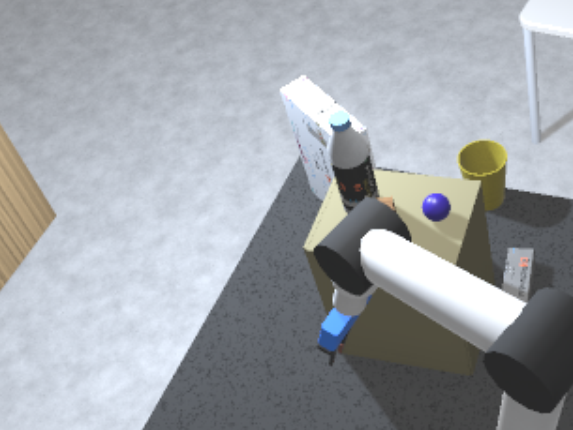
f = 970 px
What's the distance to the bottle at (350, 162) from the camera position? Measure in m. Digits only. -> 1.40
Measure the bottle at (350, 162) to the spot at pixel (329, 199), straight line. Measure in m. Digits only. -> 0.14
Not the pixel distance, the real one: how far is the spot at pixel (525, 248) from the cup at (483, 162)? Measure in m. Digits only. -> 0.21
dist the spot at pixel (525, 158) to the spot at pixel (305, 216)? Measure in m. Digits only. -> 1.11
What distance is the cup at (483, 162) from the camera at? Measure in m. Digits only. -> 1.81
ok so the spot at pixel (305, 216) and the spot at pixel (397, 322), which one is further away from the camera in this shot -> spot at pixel (305, 216)
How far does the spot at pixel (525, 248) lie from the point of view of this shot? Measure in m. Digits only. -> 1.69
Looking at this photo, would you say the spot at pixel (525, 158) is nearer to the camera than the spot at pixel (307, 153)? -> no
